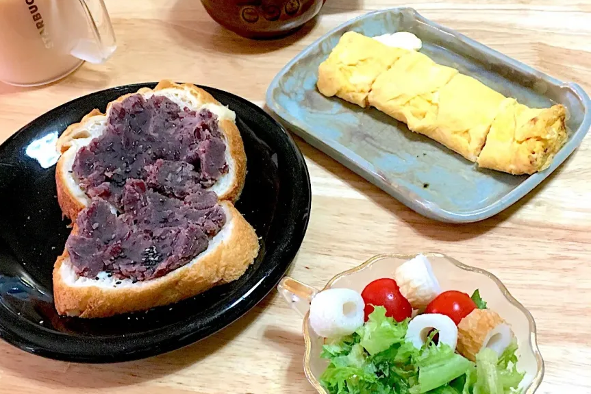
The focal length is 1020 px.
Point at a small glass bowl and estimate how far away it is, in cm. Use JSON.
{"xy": [446, 280], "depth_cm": 53.7}
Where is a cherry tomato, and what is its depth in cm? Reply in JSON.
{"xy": [386, 299], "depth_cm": 51.5}
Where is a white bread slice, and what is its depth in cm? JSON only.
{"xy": [162, 288], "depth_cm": 55.2}
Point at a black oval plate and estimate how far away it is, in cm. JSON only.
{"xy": [39, 232], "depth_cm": 61.0}
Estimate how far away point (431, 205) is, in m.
0.58
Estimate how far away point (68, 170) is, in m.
0.61
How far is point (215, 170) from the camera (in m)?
0.60
